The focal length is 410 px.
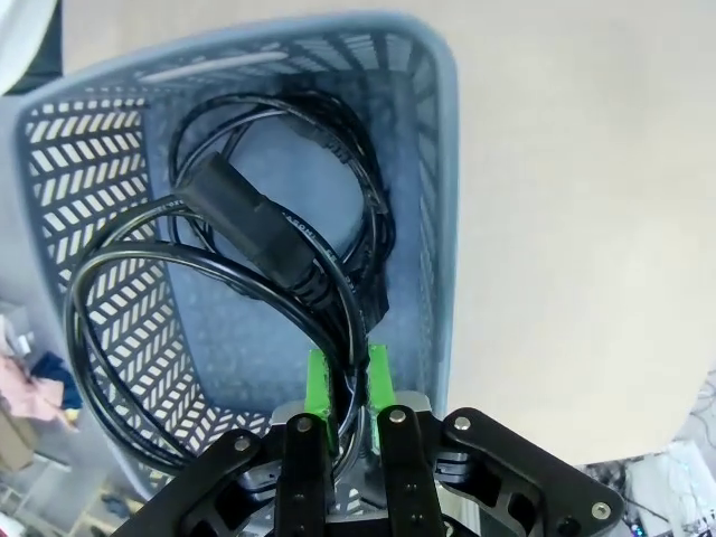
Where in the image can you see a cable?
(241,241)

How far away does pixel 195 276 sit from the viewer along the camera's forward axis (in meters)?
0.308

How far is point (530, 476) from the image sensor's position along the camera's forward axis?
82 millimetres

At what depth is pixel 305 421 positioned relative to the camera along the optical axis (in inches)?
4.16

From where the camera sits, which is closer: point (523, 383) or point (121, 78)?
point (121, 78)

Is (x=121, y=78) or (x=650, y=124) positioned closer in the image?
(x=121, y=78)

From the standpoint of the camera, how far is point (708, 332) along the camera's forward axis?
275mm

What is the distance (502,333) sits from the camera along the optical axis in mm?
301

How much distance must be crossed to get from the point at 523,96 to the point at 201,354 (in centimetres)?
32.8

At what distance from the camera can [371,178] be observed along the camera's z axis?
24.5 centimetres

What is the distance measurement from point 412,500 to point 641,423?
38.7 cm

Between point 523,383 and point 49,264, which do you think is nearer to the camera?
point 49,264

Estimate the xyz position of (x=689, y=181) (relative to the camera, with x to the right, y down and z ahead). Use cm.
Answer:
(25.1, -7.1, 22.9)

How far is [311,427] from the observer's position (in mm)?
103

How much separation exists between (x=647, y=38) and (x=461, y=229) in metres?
0.201

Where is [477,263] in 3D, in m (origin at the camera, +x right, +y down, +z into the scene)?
(0.084, -0.008, 0.281)

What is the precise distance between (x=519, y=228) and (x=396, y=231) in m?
0.086

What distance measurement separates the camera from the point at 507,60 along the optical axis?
0.221 metres
